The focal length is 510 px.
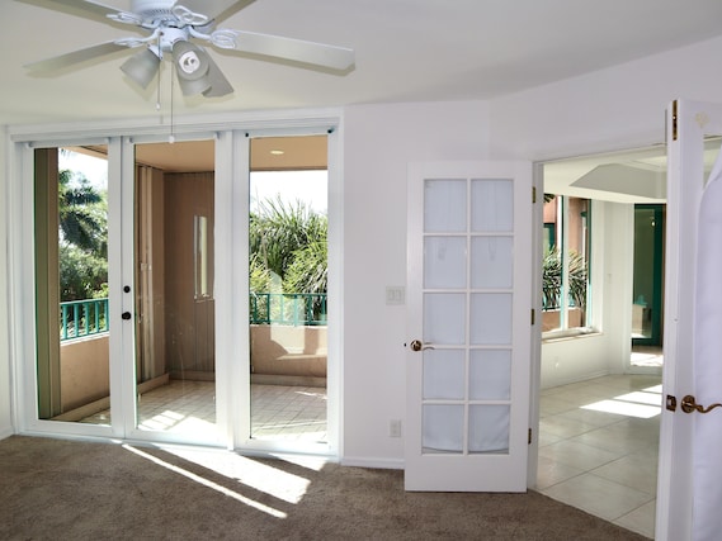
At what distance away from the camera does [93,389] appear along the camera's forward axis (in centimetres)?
409

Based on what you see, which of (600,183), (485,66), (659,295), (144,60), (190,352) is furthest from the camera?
(659,295)

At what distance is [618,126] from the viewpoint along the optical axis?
2.70 metres

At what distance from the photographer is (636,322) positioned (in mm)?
7849

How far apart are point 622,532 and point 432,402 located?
1208 mm

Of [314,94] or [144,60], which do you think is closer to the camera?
[144,60]

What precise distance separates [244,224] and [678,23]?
2.82 m

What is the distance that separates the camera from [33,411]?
4149mm

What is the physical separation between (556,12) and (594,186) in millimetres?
3885

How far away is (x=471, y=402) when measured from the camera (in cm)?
314

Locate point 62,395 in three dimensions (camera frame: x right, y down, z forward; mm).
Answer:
(-2433, 1026, 4151)

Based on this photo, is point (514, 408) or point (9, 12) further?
point (514, 408)

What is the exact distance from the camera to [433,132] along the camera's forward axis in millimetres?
3381

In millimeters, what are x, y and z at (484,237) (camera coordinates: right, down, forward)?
(760, -203, 3114)

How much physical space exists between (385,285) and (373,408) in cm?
85

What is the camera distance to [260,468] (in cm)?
349

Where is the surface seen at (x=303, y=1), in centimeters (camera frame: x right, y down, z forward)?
(-23, -108, 203)

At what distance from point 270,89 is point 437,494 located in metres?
2.70

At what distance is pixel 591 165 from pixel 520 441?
120 inches

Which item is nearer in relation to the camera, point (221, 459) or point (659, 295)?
point (221, 459)

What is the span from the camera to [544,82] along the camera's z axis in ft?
9.87

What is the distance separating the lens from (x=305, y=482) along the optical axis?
3.26 meters

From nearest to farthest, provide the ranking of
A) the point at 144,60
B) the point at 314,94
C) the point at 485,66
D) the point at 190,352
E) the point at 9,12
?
1. the point at 144,60
2. the point at 9,12
3. the point at 485,66
4. the point at 314,94
5. the point at 190,352
